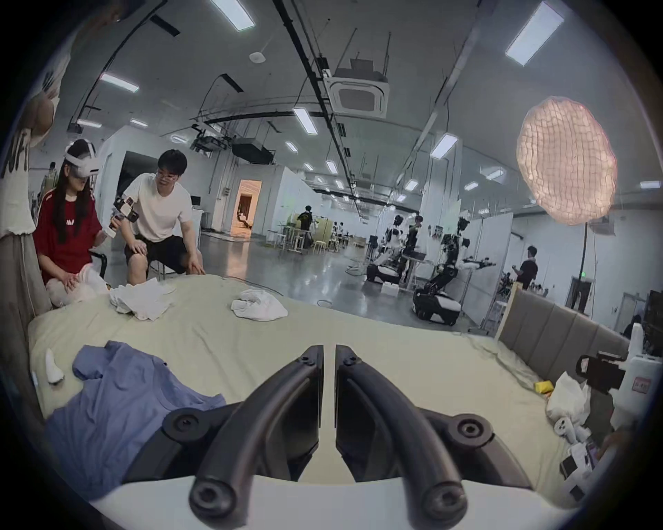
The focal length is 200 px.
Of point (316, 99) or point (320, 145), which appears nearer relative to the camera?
point (316, 99)

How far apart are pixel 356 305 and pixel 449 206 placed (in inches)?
188.53

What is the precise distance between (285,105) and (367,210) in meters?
4.490

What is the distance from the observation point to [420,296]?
2517 millimetres

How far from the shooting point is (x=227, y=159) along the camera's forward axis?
5.955 m

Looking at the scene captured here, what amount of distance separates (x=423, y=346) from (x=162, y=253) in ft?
5.704

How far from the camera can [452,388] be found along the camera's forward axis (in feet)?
1.586

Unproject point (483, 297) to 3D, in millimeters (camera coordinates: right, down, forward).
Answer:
(2306, 493, 2373)

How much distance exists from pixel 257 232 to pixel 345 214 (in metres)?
3.277

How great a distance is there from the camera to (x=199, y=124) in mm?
4149

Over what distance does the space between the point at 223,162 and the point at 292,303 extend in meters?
7.464

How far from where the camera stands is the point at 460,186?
18.252 feet

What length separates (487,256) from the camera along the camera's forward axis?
2.476 m

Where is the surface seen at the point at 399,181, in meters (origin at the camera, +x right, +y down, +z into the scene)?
(2.501, -3.119, 6.567)

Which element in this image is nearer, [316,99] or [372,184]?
[316,99]

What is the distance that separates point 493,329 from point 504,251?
129.5cm

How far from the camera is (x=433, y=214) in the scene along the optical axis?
5.301 metres

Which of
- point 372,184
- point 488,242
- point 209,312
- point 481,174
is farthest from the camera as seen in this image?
point 372,184

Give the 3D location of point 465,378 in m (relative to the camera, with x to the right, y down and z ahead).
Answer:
(0.495, 0.419, 0.537)

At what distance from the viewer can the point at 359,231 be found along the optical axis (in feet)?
22.959

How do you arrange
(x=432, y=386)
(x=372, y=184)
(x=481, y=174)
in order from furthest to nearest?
(x=372, y=184)
(x=481, y=174)
(x=432, y=386)

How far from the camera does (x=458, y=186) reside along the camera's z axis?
499.1cm

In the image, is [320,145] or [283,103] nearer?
[283,103]
